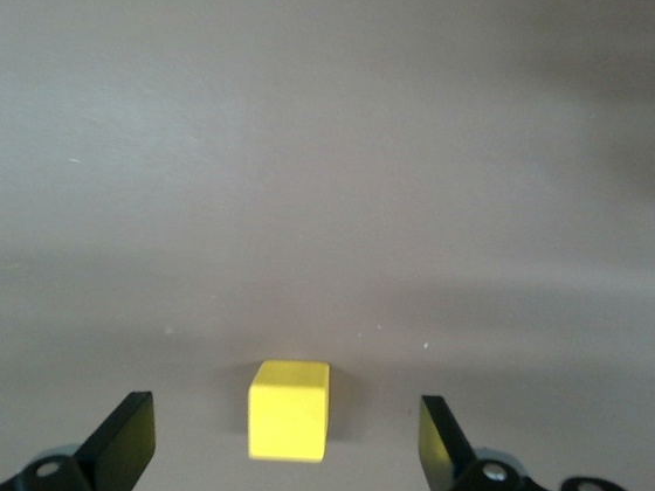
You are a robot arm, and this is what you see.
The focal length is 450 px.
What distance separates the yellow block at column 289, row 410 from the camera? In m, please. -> 0.289 metres
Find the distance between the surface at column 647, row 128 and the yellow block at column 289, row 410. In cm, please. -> 30.5 centimetres
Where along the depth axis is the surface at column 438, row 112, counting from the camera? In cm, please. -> 31.2 centimetres
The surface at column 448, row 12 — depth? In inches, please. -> 12.0 inches
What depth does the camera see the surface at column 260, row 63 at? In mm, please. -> 315 millimetres
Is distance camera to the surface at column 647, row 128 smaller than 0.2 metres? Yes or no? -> No
